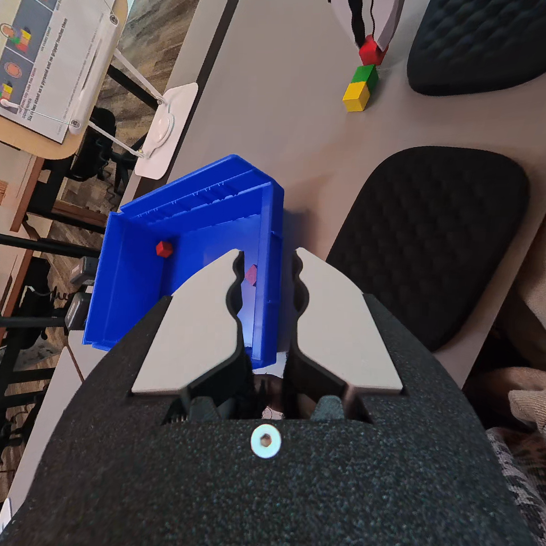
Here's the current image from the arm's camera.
- distance from camera to the spot at pixel <121, 171>? I need it in meters.
= 2.006
- camera to the spot at pixel <219, 390> distance pls
I need it in meters.
= 0.071
- Distance between the spot at pixel <545, 404> and the spot at pixel <341, 87> please
I need it in meters.
= 0.369
- I'm trying to figure out if the spot at pixel <375, 97> or the spot at pixel <517, 227> is closer to the camera. Which?
= spot at pixel <517, 227>
- Relative to the camera, is the spot at pixel <341, 87> farther off than the spot at pixel <545, 404>? Answer yes or no.
= yes
- depth from camera for the spot at pixel <418, 50>
I need it in meters.
= 0.249
- Estimate the real-world distance between the spot at pixel <517, 227> and the spot at pixel <375, 97>. I need it in meters.
= 0.206
